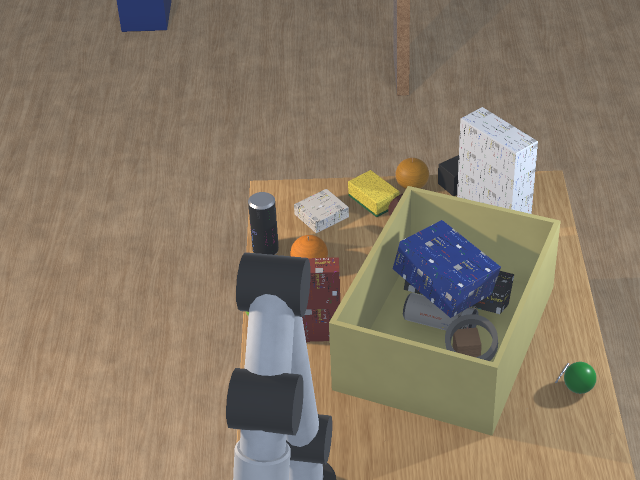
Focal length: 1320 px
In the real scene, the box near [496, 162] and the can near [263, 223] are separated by 48 centimetres, point to point.
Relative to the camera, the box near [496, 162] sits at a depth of 261 centimetres.
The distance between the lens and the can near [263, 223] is 259 centimetres.
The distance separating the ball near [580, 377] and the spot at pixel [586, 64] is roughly 229 centimetres.
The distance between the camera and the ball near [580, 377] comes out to 231 centimetres.
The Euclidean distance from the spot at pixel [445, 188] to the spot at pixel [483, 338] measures 45 centimetres.
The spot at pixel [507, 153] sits 257 centimetres from the camera.
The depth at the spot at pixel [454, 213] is 252 centimetres.
